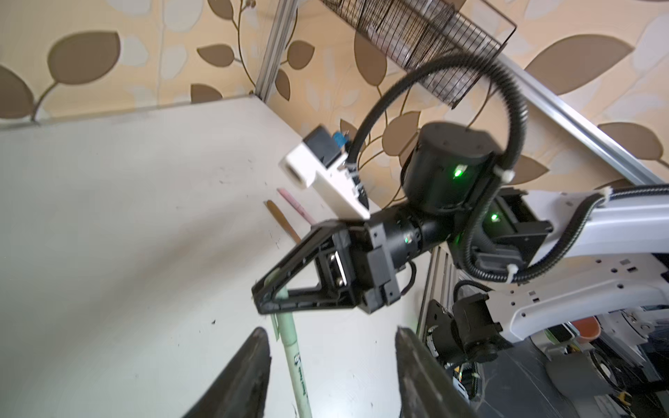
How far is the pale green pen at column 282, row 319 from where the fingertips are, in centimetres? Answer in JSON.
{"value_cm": 11.3}

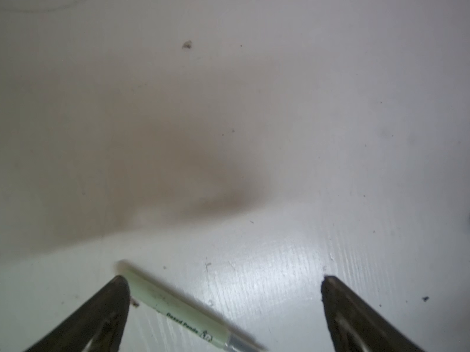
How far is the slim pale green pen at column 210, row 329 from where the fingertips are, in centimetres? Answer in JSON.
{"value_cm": 6.8}

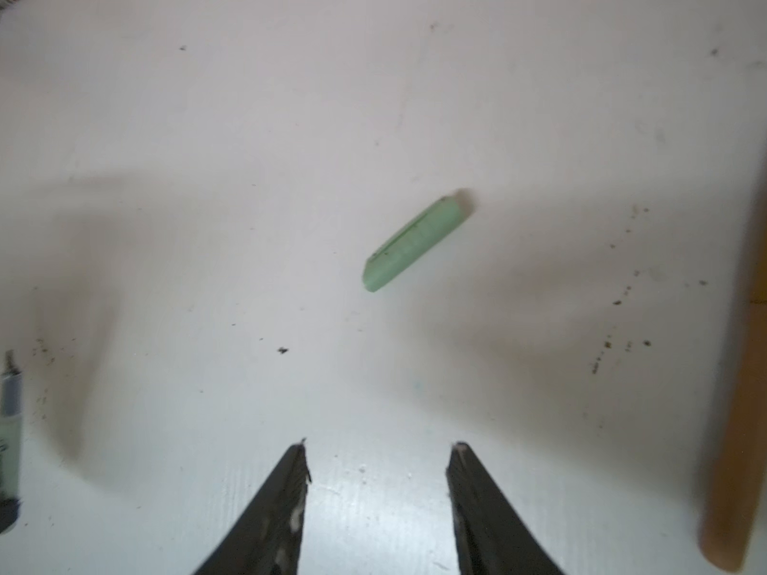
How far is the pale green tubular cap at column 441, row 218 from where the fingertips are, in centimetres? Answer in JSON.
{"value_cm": 10.9}

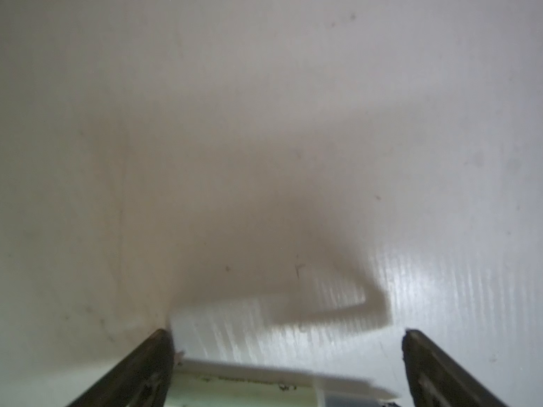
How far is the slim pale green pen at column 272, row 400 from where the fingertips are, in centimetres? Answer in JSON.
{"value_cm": 3.1}

